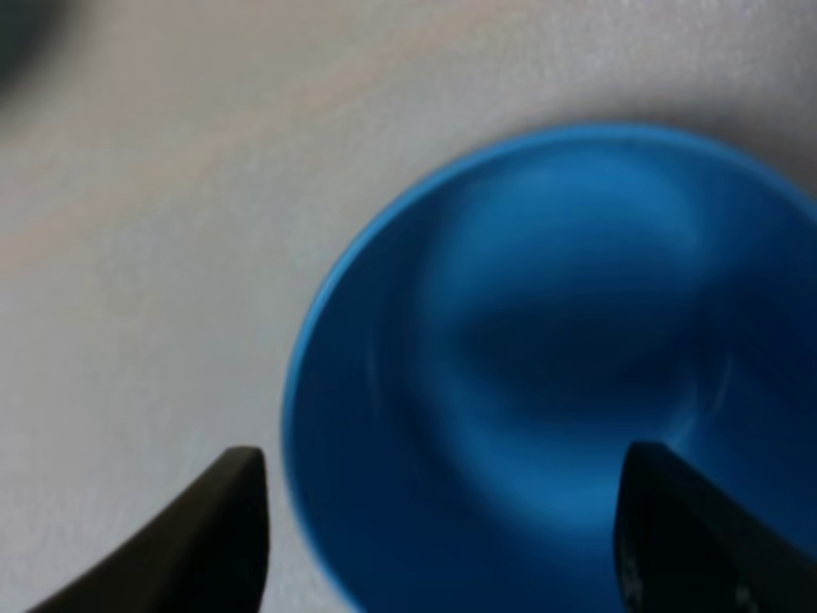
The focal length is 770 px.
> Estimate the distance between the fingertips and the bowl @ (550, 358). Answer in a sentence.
The bowl @ (550, 358) is located 0.081m from the end effector's fingertips.
